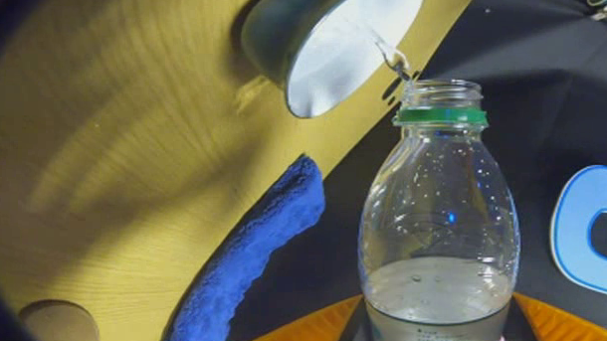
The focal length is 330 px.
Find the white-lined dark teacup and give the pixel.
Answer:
[326,49]

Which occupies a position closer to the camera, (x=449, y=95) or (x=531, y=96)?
(x=449, y=95)

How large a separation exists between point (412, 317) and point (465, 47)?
719mm

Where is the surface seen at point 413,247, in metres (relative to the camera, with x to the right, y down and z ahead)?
(0.036, 0.029, 0.101)

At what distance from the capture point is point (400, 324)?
0.104 metres

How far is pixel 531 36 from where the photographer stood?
0.565 m

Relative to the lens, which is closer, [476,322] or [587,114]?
[476,322]

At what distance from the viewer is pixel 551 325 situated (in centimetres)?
7.8

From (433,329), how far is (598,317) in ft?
1.995

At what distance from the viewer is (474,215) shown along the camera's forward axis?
0.094 metres

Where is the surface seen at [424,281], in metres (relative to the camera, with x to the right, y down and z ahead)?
(0.039, 0.042, 0.098)

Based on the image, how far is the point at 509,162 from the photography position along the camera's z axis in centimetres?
54.0

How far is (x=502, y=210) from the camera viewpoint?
0.310 feet

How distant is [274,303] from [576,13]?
3.240 ft

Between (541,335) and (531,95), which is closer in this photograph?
(541,335)

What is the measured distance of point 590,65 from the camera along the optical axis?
493mm

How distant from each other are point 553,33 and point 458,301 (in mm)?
800

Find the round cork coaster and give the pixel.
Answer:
(59, 332)

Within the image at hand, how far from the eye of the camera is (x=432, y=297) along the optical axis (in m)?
0.096
